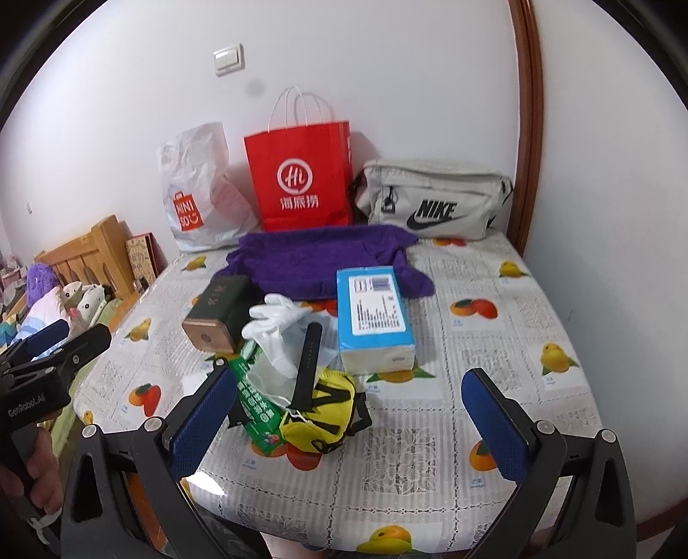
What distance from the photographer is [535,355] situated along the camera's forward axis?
31.6cm

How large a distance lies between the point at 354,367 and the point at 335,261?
10.89 inches

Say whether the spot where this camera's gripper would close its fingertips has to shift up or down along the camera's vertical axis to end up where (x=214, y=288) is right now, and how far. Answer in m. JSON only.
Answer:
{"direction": "up", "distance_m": 0.043}

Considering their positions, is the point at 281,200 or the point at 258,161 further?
the point at 281,200

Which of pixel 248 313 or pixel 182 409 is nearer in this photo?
pixel 182 409

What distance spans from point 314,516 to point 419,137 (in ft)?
2.539

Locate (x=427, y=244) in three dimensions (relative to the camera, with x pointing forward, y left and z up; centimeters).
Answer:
(58.7, -17.9, 11.0)

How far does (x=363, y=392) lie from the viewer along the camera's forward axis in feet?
0.947

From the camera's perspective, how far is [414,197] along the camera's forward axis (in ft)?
1.803

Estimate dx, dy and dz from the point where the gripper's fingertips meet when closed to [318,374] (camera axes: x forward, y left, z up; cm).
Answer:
(17.6, 3.8, -6.1)

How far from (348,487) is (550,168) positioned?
783 millimetres

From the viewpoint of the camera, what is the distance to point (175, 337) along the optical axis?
39.6 cm

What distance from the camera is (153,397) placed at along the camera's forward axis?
29.3 cm

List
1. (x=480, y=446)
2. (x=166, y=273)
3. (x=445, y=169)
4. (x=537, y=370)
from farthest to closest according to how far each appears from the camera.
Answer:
(x=166, y=273) → (x=445, y=169) → (x=537, y=370) → (x=480, y=446)

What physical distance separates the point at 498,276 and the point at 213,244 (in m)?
0.672

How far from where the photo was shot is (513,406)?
7.2cm

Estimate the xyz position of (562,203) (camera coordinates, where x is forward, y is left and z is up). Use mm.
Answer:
(465, -521, 219)

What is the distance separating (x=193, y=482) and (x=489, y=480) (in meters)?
0.329

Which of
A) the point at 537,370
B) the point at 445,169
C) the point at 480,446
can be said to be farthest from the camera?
the point at 445,169

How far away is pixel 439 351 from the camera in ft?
1.144

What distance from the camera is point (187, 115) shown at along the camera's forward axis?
550mm

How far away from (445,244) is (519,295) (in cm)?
22.1

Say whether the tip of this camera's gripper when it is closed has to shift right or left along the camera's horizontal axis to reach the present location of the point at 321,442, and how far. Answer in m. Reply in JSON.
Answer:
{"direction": "left", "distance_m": 0.029}

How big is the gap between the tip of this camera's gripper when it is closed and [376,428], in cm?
18.5

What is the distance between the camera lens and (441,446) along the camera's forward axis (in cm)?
24.2

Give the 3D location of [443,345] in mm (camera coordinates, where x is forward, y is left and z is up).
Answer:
(356, -134, -75)
